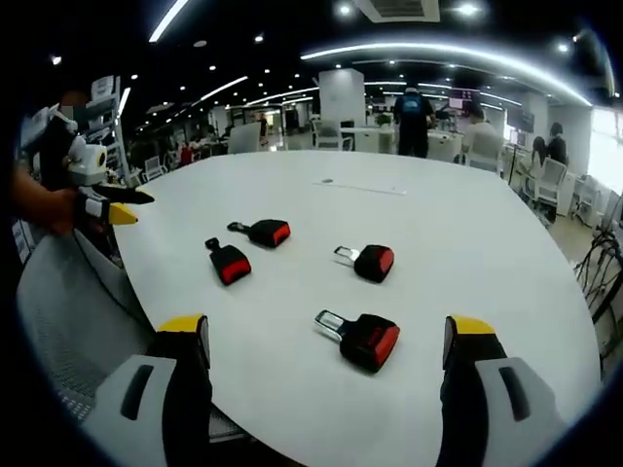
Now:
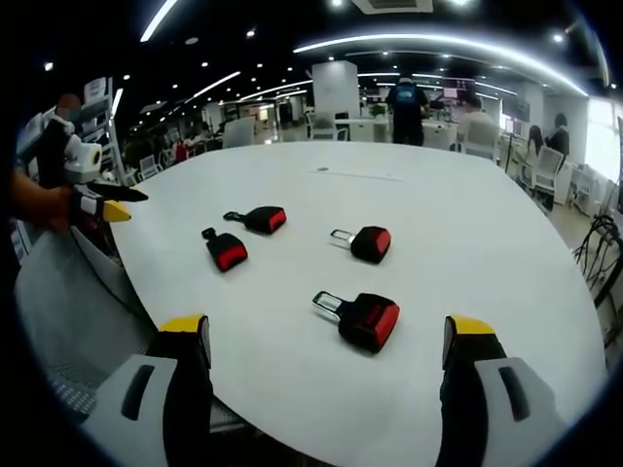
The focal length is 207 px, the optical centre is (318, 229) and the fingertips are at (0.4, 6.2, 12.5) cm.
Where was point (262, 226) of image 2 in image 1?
[266, 239]
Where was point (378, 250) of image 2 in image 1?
[381, 269]
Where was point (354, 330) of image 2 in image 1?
[355, 350]
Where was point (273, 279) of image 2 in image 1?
[275, 295]
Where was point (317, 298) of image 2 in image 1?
[320, 316]
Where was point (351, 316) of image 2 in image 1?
[353, 336]
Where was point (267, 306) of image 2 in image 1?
[269, 322]
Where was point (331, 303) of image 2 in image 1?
[333, 322]
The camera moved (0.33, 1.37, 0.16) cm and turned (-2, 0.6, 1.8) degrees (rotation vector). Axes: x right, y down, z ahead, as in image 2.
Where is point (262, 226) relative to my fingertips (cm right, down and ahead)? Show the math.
Same point in image 1: (266, 239)
Lens distortion: small
Without the rotation = (266, 239) rotated by (2, -0.6, -1.8) degrees = (264, 233)
Shift in y = 233 - 226 = 7 px, too small to triangulate
Depth by eye ≈ 35.3 cm
Right of the camera ≈ -9.8 cm
Down from the camera ≈ -0.6 cm
Offset = (right, down, depth) - fingertips = (-9.8, -0.6, 35.3) - (0.4, 6.2, 12.5) = (-10.2, -6.8, 22.8) cm
Between the fingers? no
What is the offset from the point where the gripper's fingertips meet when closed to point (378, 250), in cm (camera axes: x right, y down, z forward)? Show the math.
Same point in image 1: (381, 269)
Lens distortion: small
Without the rotation = (381, 269) rotated by (2, -0.6, -1.8) degrees = (379, 259)
Shift in y = 259 - 250 = 9 px, too small to triangulate
Depth by eye ≈ 26.3 cm
Right of the camera ≈ 7.9 cm
Down from the camera ≈ 2.8 cm
Offset = (right, down, depth) - fingertips = (7.9, 2.8, 26.3) - (0.4, 6.2, 12.5) = (7.5, -3.4, 13.8) cm
Between the fingers? no
